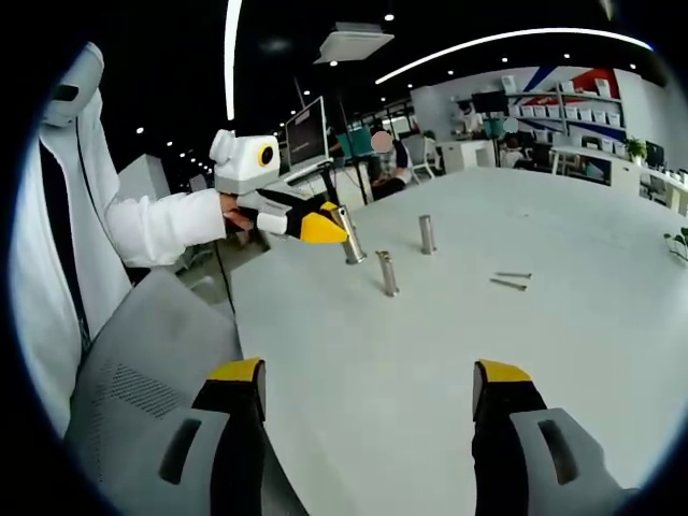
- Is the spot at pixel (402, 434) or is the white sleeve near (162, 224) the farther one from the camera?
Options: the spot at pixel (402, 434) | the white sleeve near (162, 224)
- the white sleeve near (162, 224)
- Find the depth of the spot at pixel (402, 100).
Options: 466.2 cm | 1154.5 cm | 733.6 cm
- 466.2 cm
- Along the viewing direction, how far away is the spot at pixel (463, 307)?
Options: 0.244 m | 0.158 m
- 0.244 m
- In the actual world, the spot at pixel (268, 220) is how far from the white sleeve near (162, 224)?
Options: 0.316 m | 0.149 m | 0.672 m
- 0.149 m
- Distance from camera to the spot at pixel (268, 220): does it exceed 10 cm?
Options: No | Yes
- Yes
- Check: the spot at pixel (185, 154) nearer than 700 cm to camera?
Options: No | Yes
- Yes
